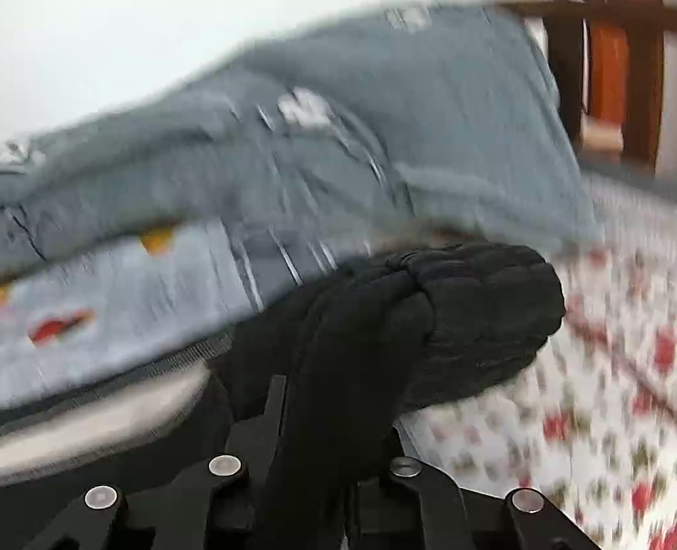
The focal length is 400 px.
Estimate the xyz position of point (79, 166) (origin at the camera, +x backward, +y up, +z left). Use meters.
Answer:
(-0.387, 0.129, 0.298)

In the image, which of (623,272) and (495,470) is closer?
(495,470)

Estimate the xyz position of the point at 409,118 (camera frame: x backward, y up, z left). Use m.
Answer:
(-0.407, 0.168, -0.077)

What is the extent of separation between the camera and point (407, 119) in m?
0.408

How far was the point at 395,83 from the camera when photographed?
425 mm

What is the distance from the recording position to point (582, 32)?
1.307 feet

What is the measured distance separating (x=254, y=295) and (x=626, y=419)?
32.7 centimetres

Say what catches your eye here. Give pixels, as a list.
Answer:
- white floral cloth (666,396)

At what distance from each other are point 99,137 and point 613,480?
555mm

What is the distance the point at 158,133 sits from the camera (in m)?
0.402

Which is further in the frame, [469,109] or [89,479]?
[469,109]

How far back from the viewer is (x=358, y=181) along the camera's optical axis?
17.54 inches

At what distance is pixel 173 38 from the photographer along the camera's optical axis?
63.6 cm

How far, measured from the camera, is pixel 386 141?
441mm

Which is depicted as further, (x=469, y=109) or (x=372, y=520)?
(x=469, y=109)

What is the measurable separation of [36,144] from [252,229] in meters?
0.345

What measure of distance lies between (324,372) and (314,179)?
15.21 inches

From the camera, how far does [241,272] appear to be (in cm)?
41.2
